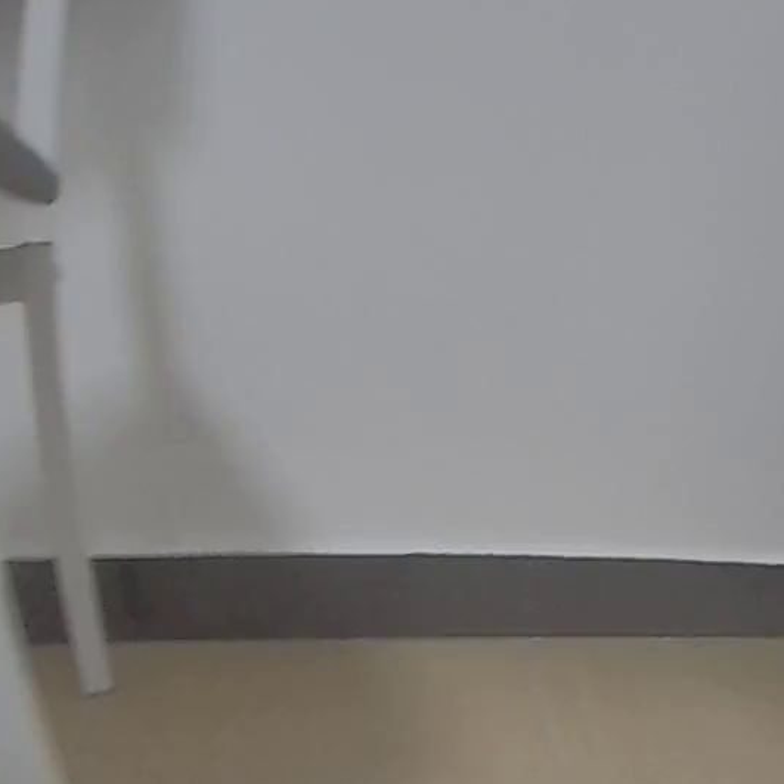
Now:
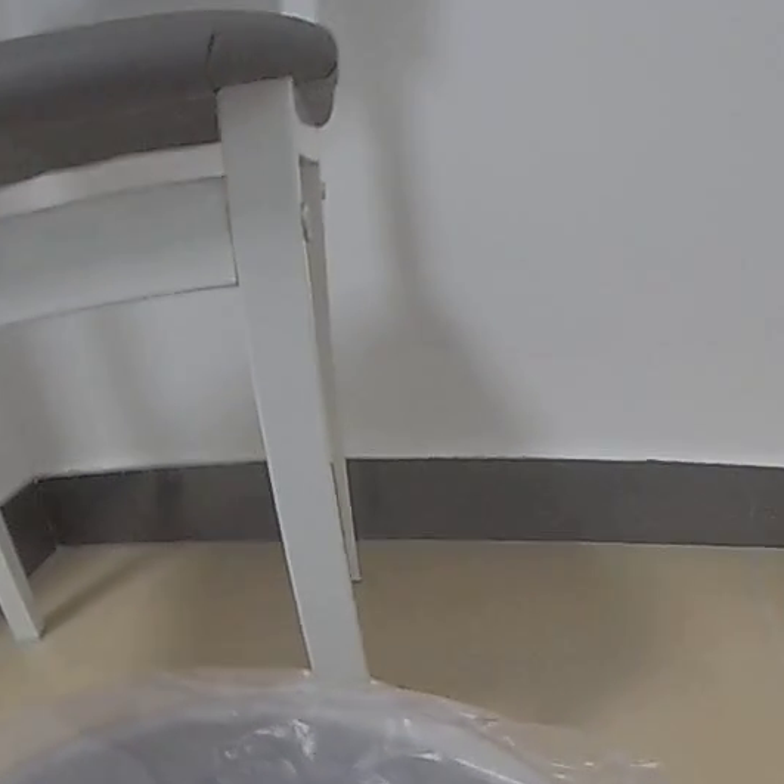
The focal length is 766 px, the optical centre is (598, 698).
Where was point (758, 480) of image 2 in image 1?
[532, 569]
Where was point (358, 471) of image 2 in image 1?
[108, 571]
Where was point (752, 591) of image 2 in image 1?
[528, 686]
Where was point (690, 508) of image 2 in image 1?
[463, 601]
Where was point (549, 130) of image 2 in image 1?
[309, 207]
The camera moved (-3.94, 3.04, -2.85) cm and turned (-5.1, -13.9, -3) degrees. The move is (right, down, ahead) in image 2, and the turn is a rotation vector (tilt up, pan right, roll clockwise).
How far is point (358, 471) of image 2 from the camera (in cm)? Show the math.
Same point in image 1: (108, 571)
Lens distortion: too large to triangulate
Estimated depth ≈ 74.8 cm
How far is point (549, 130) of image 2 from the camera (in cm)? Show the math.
Same point in image 1: (309, 207)
Lens distortion: too large to triangulate
Estimated depth ≈ 55.6 cm
